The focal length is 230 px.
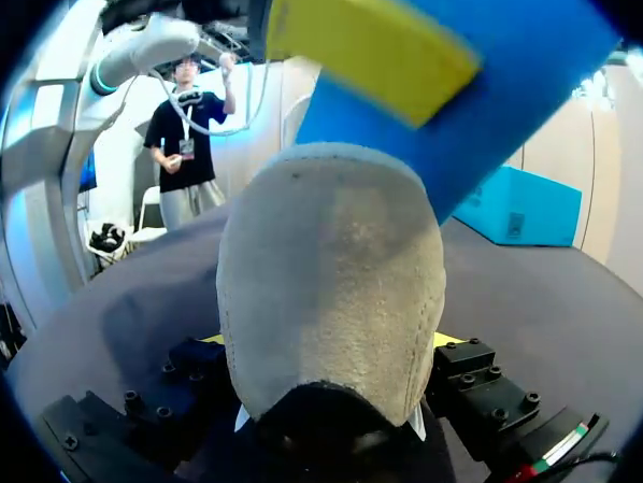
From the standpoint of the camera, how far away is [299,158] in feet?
0.217

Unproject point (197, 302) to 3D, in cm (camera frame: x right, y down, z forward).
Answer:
(-12.0, 5.8, 18.9)

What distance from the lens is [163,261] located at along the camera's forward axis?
269 millimetres

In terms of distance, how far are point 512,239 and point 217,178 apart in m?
2.195

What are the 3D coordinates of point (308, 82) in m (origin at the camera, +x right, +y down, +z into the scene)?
(-0.127, -1.304, 1.520)

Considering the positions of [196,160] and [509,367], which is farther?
[196,160]

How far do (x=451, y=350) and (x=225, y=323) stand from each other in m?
0.088

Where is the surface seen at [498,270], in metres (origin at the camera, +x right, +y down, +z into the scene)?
(0.232, 0.037, 0.230)

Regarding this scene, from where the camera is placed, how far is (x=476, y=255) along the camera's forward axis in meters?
0.278

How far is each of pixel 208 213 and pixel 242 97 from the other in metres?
1.719

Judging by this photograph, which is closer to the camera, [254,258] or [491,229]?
[254,258]

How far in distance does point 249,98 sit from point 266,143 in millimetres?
477

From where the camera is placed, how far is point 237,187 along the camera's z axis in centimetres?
197.7

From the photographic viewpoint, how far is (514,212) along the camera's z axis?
0.288m

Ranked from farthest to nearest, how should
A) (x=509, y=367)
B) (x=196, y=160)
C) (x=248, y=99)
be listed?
(x=248, y=99)
(x=196, y=160)
(x=509, y=367)

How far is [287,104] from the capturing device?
169.3 centimetres

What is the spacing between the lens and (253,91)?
1661 mm

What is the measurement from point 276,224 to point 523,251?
43.2 centimetres

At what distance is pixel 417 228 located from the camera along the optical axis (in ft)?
0.208

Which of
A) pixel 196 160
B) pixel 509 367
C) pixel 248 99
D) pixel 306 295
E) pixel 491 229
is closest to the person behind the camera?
pixel 306 295

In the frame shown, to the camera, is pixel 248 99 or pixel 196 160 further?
pixel 248 99

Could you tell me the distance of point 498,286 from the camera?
0.196 meters
